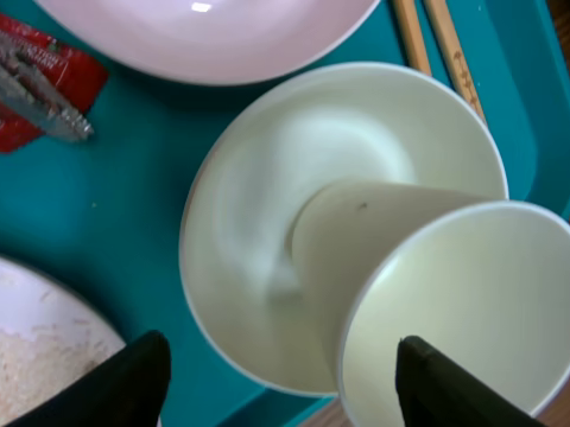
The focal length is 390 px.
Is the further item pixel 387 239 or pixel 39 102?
pixel 39 102

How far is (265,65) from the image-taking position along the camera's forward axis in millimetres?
115

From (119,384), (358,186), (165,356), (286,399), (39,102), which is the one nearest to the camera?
(119,384)

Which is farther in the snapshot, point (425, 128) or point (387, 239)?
point (425, 128)

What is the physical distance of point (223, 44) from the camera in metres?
0.138

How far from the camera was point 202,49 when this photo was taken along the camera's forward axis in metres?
0.130

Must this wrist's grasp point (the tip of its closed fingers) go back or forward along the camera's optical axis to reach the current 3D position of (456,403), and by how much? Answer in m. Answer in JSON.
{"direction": "back", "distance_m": 0.029}

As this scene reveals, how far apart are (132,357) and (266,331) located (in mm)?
82

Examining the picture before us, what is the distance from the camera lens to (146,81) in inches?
5.82

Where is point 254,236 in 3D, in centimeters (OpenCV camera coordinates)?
(-1.3, 1.0, 16.4)

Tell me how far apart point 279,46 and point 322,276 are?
76mm

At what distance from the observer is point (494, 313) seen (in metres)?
0.129

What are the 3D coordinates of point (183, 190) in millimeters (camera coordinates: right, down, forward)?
(-42, -10, 161)

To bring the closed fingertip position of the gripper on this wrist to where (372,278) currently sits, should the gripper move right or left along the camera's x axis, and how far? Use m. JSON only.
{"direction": "right", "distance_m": 0.021}

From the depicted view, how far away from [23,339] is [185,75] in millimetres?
129

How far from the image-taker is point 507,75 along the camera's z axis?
180 millimetres

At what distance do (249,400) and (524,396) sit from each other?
0.126 m

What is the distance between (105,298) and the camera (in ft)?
0.539

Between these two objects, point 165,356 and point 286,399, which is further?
point 286,399

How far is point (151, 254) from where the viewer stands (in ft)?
0.538

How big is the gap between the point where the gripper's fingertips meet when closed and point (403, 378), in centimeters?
3.0

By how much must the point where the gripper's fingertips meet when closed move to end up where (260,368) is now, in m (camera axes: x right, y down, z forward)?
(-0.008, 0.022, 0.043)

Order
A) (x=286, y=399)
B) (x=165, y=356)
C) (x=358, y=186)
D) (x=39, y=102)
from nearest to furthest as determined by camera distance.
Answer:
(x=165, y=356) < (x=39, y=102) < (x=358, y=186) < (x=286, y=399)

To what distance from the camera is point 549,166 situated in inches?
7.53

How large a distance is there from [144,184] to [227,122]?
42 mm

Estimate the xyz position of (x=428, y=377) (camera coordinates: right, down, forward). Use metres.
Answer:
(0.029, 0.033, 0.077)

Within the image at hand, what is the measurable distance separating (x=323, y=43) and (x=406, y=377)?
9.4cm
